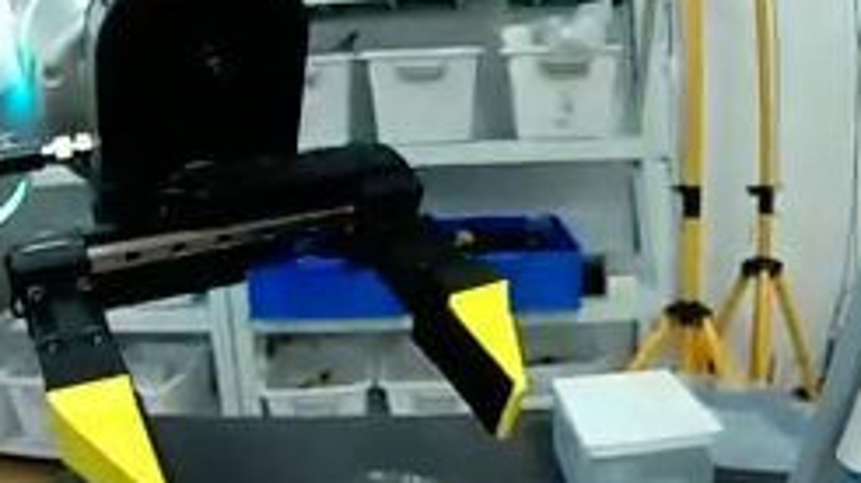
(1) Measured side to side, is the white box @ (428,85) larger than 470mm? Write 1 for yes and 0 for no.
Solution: 0
